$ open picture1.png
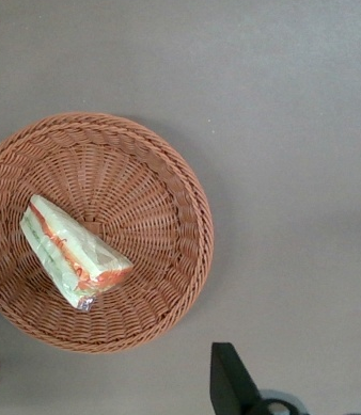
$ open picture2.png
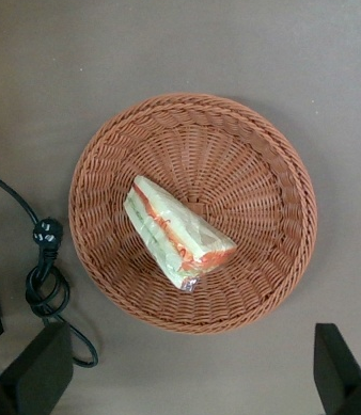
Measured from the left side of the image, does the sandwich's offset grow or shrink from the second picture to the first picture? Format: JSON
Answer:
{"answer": "shrink"}
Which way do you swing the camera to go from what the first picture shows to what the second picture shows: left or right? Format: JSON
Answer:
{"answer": "left"}
